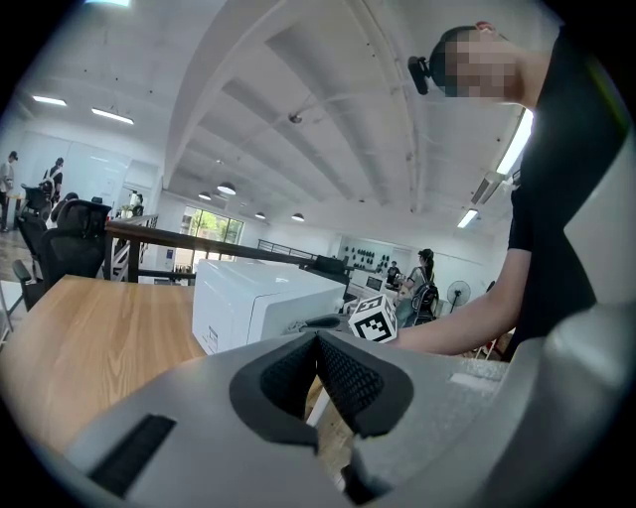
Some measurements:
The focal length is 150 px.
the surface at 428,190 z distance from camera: 3423mm
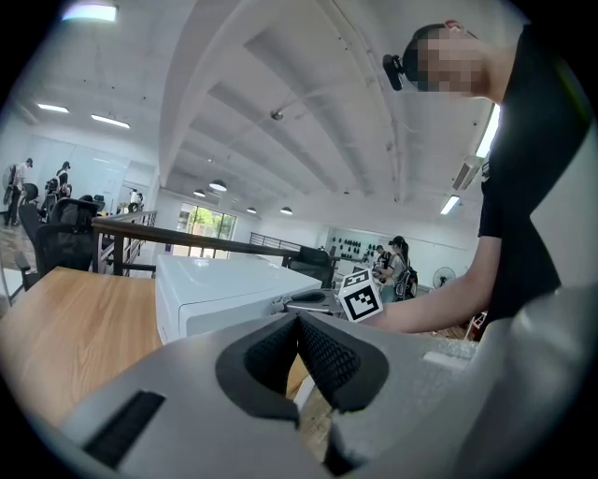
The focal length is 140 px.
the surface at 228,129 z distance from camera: 2990mm
